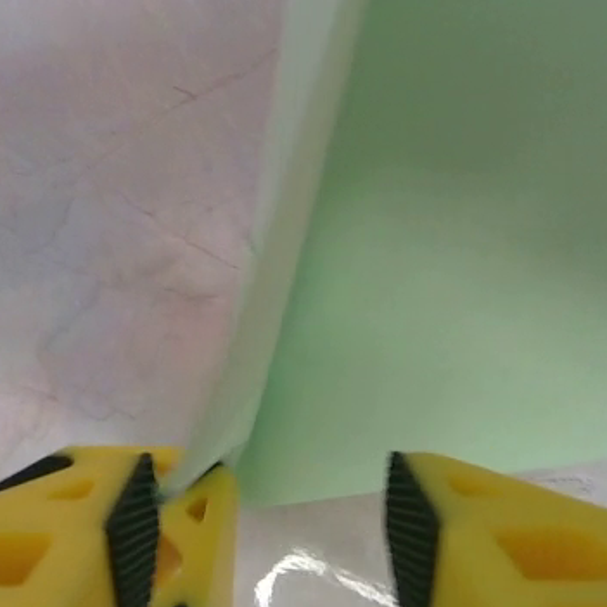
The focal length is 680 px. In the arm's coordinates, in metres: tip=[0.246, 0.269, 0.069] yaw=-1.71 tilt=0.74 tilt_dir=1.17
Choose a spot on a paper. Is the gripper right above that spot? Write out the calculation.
Paper: pixel (581, 94)
Spot straight below the gripper: (467, 340)
Gap right in the picture ≈ 0.016 m
Gap up in the picture ≈ 0.050 m
Picture right, in the arm's axes = (cos(yaw), sin(yaw)) = (cos(-1.71), sin(-1.71)) = (-0.139, -0.990)
Picture up, in the arm's axes = (-sin(yaw), cos(yaw)) = (0.990, -0.139)
Move = gap right × picture right + gap up × picture up = 0.016 × (-0.139, -0.990) + 0.050 × (0.990, -0.139) = (0.047, -0.023) m
Goal = tip + move = (0.246, 0.269) + (0.047, -0.023) = (0.293, 0.246) m
Length of the move = √(0.047² + (-0.023)²) = 0.052 m
Lined up (within 0.02 m)? 0.052 ≥ 0.02, so no
